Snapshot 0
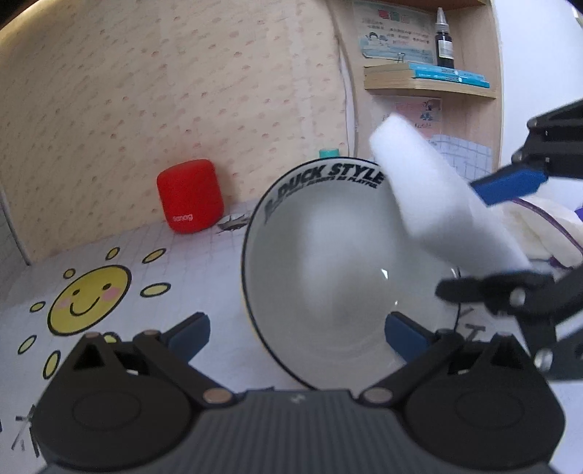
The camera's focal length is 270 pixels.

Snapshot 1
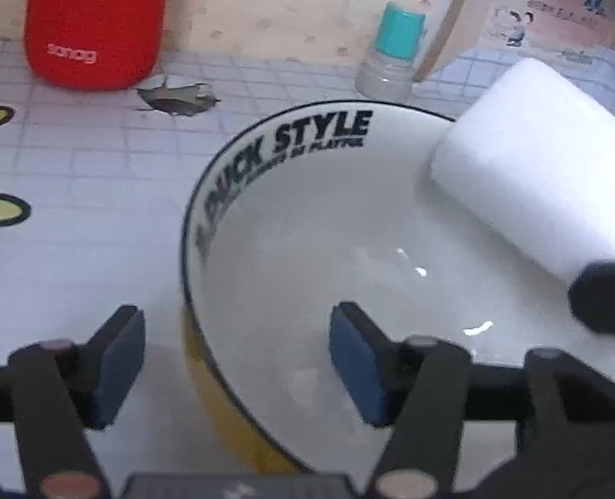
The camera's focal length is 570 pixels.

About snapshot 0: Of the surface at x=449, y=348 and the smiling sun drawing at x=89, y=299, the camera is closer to the surface at x=449, y=348.
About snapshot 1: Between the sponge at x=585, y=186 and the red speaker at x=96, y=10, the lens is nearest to the sponge.
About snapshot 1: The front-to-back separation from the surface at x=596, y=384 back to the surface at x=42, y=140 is 6 in.
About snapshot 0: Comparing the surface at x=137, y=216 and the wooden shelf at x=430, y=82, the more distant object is the surface at x=137, y=216.
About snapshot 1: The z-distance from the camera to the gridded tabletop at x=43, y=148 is 9 in.
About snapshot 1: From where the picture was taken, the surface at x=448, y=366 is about 4 in away.
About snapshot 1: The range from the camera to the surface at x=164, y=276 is 8 in.
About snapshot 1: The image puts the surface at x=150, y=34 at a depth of 11 in.
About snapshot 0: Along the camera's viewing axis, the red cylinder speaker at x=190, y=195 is 11 in out.
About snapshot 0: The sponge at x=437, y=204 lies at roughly 3 in from the camera.
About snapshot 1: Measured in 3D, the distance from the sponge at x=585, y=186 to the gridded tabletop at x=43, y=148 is 8 in.
